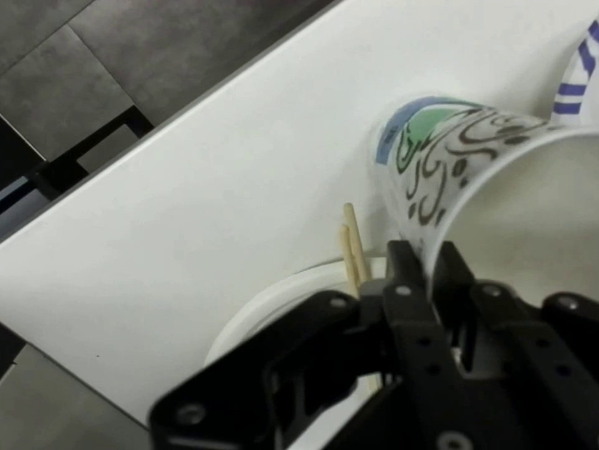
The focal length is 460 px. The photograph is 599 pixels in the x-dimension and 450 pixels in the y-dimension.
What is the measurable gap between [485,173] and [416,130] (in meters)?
0.066

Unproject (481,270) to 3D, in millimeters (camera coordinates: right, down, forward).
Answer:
(83, 21, 202)

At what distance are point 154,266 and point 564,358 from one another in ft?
0.772

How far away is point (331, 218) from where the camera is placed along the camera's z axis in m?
0.263

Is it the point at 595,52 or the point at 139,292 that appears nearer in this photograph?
the point at 595,52

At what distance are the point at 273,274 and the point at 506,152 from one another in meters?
0.175

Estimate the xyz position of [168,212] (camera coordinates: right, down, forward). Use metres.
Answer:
(-0.073, -0.007, 0.262)

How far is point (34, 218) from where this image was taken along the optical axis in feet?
0.886

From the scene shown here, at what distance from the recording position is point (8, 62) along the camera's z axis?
1.112 m

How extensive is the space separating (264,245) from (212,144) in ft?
0.217

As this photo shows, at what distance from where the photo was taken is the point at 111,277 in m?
0.282

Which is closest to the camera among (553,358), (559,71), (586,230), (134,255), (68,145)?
(553,358)

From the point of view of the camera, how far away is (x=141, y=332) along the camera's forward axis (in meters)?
0.301

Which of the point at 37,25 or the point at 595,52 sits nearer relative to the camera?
the point at 595,52

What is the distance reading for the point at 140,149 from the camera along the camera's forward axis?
0.809 feet

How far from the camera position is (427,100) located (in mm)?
220

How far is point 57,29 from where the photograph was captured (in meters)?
1.075
